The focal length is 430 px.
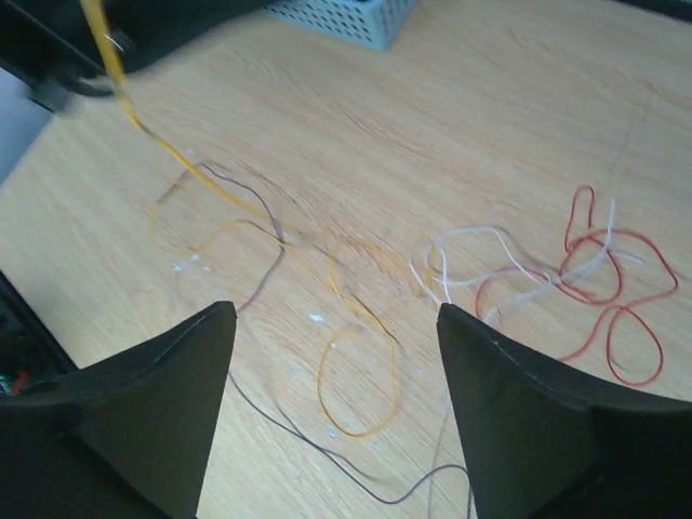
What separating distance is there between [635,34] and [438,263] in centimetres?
30.5

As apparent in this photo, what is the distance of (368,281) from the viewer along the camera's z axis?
0.451 m

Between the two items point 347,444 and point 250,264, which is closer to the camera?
point 347,444

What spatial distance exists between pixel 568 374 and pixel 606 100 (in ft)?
1.429

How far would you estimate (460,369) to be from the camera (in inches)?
4.82

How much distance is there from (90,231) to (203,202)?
0.627 feet

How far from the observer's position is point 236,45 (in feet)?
1.951

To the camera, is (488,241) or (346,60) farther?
(346,60)

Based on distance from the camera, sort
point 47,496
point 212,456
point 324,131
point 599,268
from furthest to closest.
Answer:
point 324,131 → point 212,456 → point 599,268 → point 47,496

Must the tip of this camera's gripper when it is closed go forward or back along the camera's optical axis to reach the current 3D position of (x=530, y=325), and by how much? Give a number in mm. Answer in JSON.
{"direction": "forward", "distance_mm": 242}

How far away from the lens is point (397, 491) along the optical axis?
0.392 meters

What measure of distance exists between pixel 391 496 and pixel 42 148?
727 mm

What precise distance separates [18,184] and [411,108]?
63.4 centimetres

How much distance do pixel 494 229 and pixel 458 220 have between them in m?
0.037

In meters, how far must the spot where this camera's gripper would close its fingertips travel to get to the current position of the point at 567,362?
0.310

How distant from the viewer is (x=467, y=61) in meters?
0.476

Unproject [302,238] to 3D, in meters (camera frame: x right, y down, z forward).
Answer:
(-0.053, -0.027, 0.488)

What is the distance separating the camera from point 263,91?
56.0cm

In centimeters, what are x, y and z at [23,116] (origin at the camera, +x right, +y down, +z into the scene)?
(-53.9, -24.2, 69.7)

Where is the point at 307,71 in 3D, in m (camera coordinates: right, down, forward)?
(-0.052, -0.244, 0.544)

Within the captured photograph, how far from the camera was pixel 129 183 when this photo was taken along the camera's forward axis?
23.47 inches

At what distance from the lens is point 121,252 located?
570 mm

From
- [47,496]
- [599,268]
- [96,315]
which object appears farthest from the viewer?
[96,315]

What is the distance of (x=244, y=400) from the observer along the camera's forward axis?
46.3 centimetres

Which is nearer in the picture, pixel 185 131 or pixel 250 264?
pixel 250 264

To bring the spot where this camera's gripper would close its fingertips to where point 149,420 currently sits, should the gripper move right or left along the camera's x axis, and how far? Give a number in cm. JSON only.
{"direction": "left", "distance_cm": 3.3}

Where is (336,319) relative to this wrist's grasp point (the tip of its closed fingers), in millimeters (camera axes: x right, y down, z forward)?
(-6, 43, 303)
